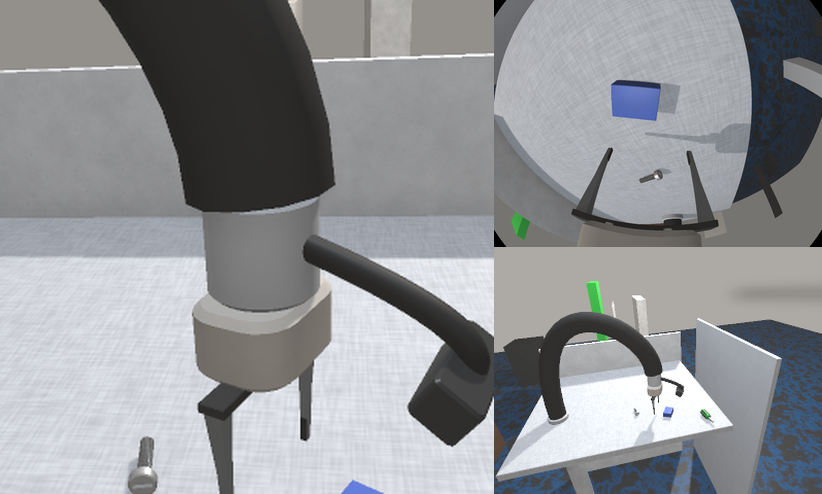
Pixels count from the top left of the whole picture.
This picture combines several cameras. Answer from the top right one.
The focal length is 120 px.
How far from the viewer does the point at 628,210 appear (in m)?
0.369

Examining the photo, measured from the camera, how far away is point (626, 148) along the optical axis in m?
0.182

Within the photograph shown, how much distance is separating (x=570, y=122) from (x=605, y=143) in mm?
68

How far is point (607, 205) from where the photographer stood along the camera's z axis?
1.159 ft

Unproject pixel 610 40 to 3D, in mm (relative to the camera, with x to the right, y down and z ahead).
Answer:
(-50, -87, 101)

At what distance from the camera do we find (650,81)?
128 mm

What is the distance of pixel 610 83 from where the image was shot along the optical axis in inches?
5.01

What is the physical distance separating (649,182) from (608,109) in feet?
0.582

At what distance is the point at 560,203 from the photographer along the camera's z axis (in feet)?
1.123

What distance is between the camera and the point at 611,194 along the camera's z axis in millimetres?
287

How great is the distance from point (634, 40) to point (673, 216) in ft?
1.738

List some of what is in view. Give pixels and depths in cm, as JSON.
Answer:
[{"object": "block", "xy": [635, 99], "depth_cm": 11.7}, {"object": "bolt", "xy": [655, 175], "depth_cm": 19.7}]

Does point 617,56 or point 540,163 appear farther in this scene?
point 540,163

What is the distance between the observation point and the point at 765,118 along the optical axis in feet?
3.942

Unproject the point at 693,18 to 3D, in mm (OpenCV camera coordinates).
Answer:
(36, -107, 88)

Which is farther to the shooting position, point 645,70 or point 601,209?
point 601,209

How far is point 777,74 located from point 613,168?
1.784m

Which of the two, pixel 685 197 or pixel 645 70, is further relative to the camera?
pixel 685 197
